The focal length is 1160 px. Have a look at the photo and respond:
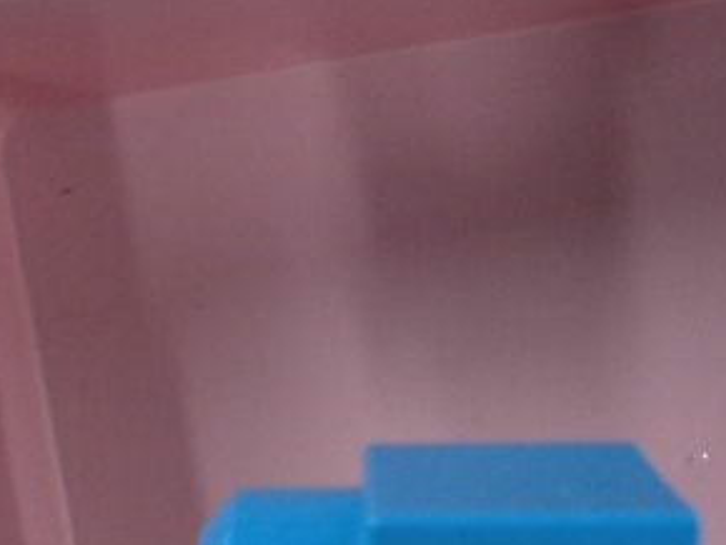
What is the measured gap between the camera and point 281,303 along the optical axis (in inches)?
11.22

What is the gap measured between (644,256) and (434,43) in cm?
7.5

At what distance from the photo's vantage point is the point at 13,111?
0.274 m

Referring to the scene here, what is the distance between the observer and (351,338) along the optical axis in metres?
0.286

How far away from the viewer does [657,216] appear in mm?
291

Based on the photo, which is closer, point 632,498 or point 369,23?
point 632,498

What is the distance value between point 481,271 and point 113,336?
0.092 metres

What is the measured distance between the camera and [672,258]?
11.47 inches

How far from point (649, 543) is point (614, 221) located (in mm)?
173

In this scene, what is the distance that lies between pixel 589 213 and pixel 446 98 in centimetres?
4.6

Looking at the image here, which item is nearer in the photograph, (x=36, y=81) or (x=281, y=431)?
(x=36, y=81)

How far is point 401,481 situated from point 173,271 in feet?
0.510

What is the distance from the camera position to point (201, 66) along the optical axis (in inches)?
10.46

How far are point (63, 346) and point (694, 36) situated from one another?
0.173 meters

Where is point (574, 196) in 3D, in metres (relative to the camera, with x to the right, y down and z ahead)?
(0.053, -0.019, 0.289)

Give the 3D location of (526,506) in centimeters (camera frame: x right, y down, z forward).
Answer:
(1.8, 2.6, 12.9)

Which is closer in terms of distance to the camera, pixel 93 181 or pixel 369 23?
pixel 369 23

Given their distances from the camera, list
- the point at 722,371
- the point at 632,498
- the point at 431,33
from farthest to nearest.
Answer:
the point at 722,371, the point at 431,33, the point at 632,498

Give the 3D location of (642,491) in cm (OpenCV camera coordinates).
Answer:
(3.2, 2.5, 13.3)

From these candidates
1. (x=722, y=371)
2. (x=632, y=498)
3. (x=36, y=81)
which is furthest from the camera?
(x=722, y=371)

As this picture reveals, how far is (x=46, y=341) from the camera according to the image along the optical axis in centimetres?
28.0

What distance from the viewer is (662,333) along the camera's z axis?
29.2 cm

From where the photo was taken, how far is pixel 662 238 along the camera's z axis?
29.1 centimetres
